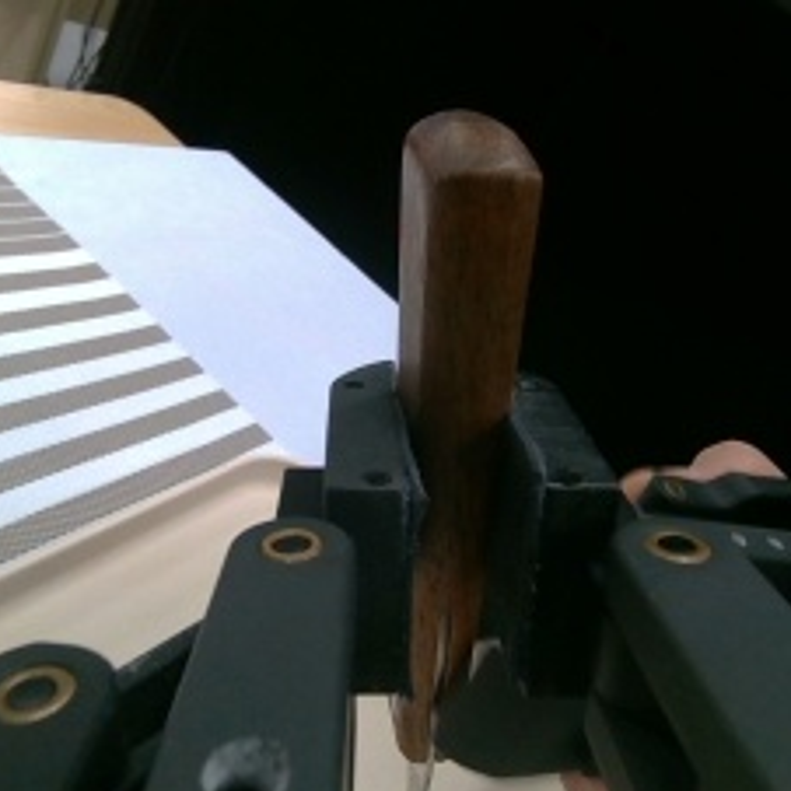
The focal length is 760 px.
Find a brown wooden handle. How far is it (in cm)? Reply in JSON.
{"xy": [470, 176], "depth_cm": 8.0}
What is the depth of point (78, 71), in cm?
172.7
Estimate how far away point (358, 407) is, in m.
0.099
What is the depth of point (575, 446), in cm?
8.5
